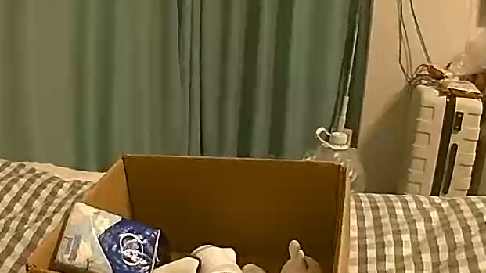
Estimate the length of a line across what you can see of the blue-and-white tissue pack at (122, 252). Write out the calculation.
Physical span ≈ 7.7 cm
Endpoints: (63, 233), (156, 264)
Span in pixels = √((156 - 63)² + (264 - 233)²) = 98 px
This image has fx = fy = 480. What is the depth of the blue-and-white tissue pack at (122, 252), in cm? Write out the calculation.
Distance = focal length × physical span / span in pixels = 480 × 7.7 / 98 = 37.7 cm
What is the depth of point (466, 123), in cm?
179.2
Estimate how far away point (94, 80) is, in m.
1.64
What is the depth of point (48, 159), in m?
1.42
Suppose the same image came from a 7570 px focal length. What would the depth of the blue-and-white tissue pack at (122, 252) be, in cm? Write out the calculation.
Distance = focal length × physical span / span in pixels = 7570 × 7.7 / 98 = 594.8 cm
